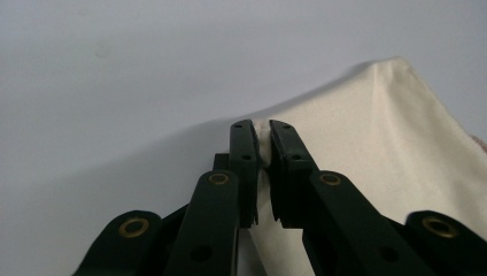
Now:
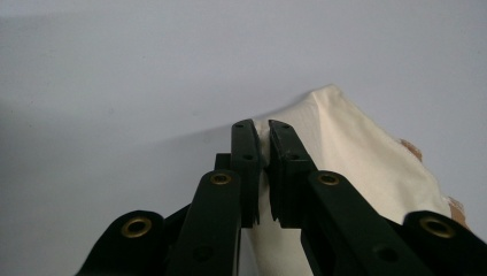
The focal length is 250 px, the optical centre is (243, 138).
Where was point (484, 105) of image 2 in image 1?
[444, 42]
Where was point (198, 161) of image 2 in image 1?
[75, 77]
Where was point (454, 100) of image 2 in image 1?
[417, 33]
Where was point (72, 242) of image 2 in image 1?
out of view
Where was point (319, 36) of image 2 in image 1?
out of view
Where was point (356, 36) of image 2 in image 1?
out of view
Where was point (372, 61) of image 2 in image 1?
out of view
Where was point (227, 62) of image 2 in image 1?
out of view
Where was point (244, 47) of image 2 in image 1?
out of view
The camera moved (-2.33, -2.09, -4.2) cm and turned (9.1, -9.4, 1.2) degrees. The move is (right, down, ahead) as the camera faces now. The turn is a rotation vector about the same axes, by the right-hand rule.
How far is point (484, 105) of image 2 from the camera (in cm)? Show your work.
Match in image 1: (444, 42)
Lens distortion: small
Corrected for the turn = (444, 42) rotated by (-9.1, 9.4, -1.2) degrees = (506, 69)
Parallax in y = 69 - 105 = -36 px
Pixels from centre = 69 - 138 = -69 px
Depth = (focal length * move down - pixels from centre * move ahead) / parallax = (250 * (-2.09) - (-69) * (-4.2)) / (-36) = (-522.5 - 289.8) / (-36) = -812.3 / (-36) = 22.6 cm
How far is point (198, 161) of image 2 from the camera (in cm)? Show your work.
Match in image 1: (75, 77)
Lens distortion: small
Corrected for the turn = (75, 77) rotated by (-9.1, 9.4, -1.2) degrees = (131, 124)
Parallax in x = 131 - 198 = -67 px
Pixels from centre = 131 - 243 = -112 px
Depth = (focal length * move right - pixels from centre * move ahead) / parallax = (250 * (-2.33) - (-112) * (-4.2)) / (-67) = (-582.5 - 470.4) / (-67) = -1052.9 / (-67) = 15.7 cm
